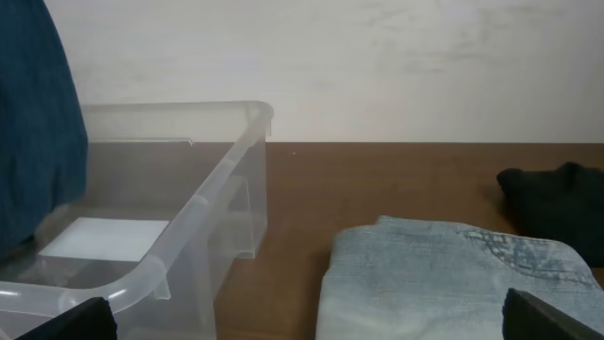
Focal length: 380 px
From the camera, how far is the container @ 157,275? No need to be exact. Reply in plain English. The container @ 157,275 sits about 18 cm away.
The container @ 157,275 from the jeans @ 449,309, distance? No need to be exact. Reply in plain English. Just about 19 cm.
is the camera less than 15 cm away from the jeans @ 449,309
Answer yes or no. No.
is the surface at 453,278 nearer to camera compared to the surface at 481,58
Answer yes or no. Yes.
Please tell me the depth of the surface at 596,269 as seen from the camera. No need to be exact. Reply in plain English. Somewhere near 34 cm.
